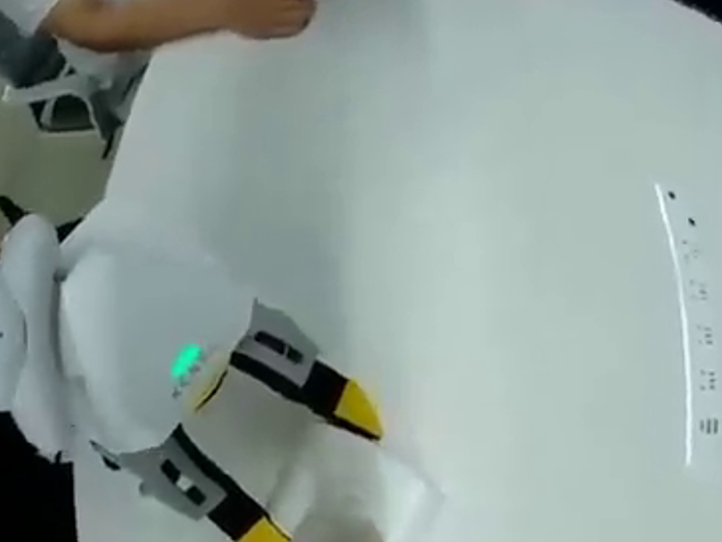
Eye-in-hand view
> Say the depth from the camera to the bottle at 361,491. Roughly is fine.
The bottle at 361,491 is at a depth of 163 millimeters.
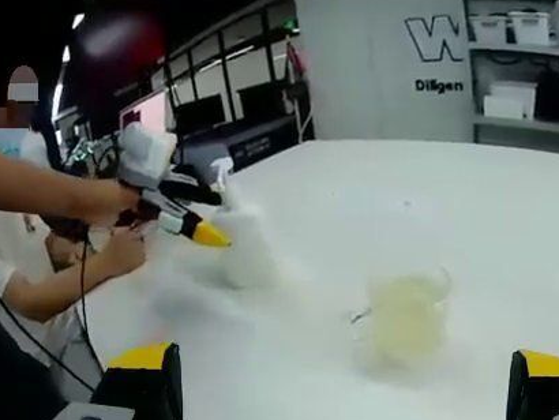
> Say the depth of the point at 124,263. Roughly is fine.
The point at 124,263 is at a depth of 572 millimeters.
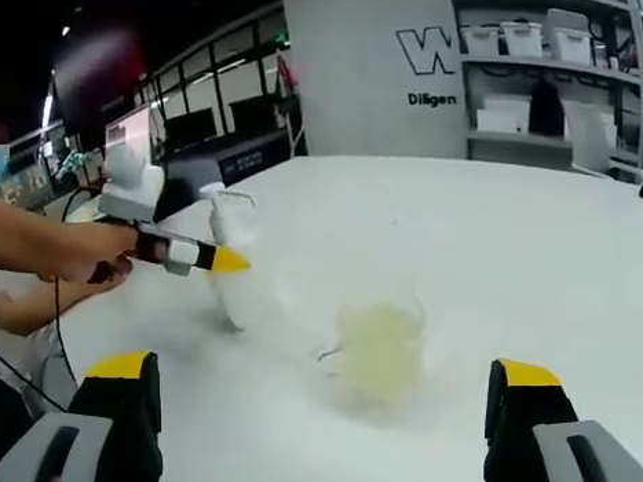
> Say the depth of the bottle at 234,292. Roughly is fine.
The bottle at 234,292 is at a depth of 341 millimeters.
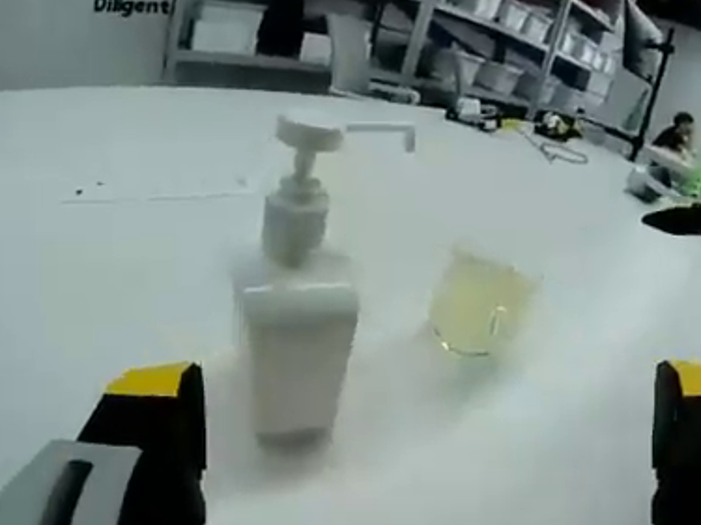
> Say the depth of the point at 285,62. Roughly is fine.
The point at 285,62 is at a depth of 2138 millimeters.
